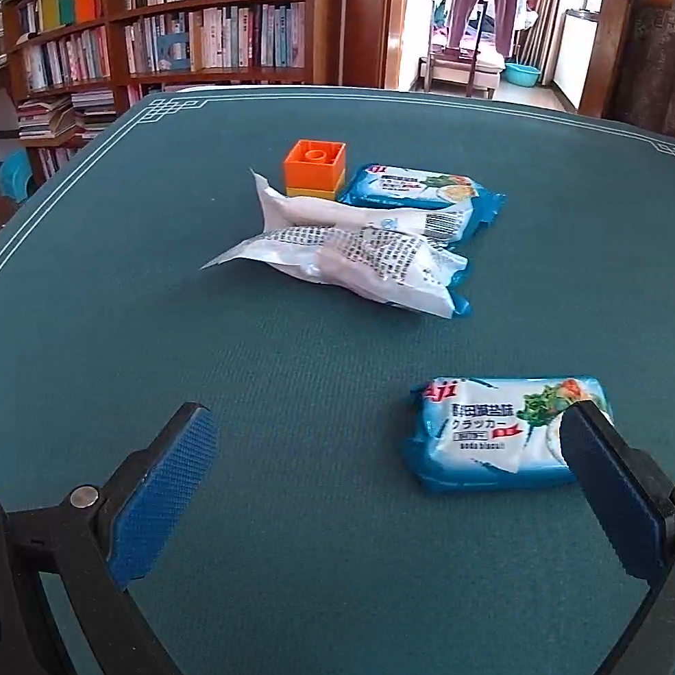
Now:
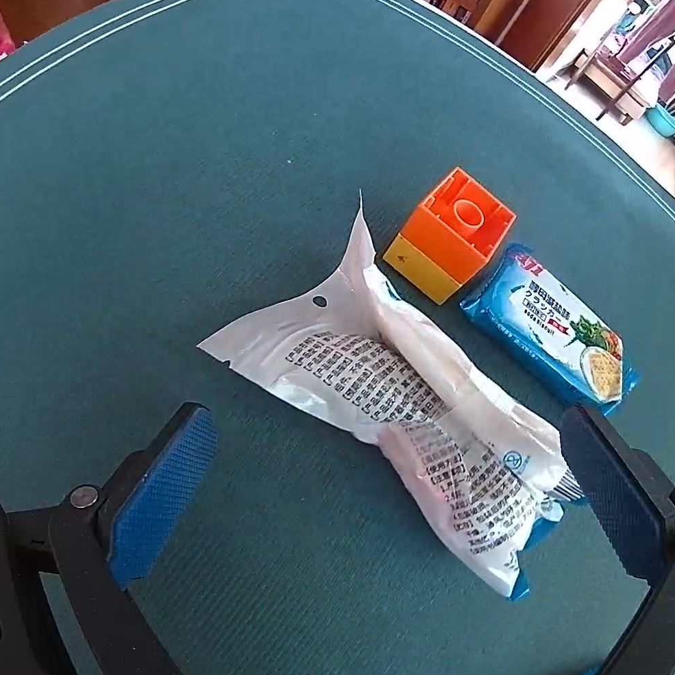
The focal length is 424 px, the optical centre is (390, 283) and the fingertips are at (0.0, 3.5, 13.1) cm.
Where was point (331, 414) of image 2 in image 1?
[282, 256]
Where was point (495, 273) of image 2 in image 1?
[354, 179]
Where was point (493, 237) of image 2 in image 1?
[334, 156]
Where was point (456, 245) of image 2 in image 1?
[317, 169]
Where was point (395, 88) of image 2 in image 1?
[266, 146]
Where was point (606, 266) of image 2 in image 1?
[448, 157]
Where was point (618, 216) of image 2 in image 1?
[445, 129]
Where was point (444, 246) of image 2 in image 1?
[311, 174]
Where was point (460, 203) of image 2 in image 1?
[309, 152]
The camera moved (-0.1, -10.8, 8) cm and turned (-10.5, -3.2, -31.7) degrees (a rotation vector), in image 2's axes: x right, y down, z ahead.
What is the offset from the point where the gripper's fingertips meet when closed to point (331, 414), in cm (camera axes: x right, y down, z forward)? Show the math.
Same point in image 1: (282, 256)
Lens distortion: small
Corrected for the turn = (282, 256) rotated by (10.5, 3.2, 31.7) degrees = (354, 132)
Shift in y = 132 - 414 = -282 px
Pixels from centre = 132 - 283 = -151 px
Depth = (focal length * move down - pixels from centre * move ahead) / shift = (424 * (-10.8) - (-151) * 8) / (-282) = (-4579.2 - (-1208)) / (-282) = -3371.2 / (-282) = 12.0 cm
Right of the camera ~ -1.7 cm
Down from the camera ~ 3.9 cm
From the fingertips = (right, down, depth) - fingertips = (-1.7, 3.9, 12.0) - (0.0, 3.5, 13.1) = (-1.7, 0.4, -1.1) cm
Between the fingers? yes
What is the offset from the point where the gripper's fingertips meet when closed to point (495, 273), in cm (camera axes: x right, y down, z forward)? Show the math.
Same point in image 1: (354, 179)
Lens distortion: small
Corrected for the turn = (354, 179) rotated by (10.5, 3.2, 31.7) degrees = (461, 98)
Shift in y = 98 - 273 = -175 px
Pixels from centre = 98 - 283 = -185 px
Depth = (focal length * move down - pixels from centre * move ahead) / shift = (424 * (-10.8) - (-185) * 8) / (-175) = (-4579.2 - (-1480)) / (-175) = -3099.2 / (-175) = 17.7 cm
Right of the camera = (x - centre x) * depth / focal length = (495 - 390) * 17.7 / 424 = 4.4 cm
Down from the camera = (y - centre y) * depth / focal length = (273 - 283) * 17.7 / 424 = -0.4 cm
From the fingertips = (right, down, depth) - fingertips = (4.4, -0.4, 17.7) - (0.0, 3.5, 13.1) = (4.4, -3.9, 4.6) cm
Between the fingers? no
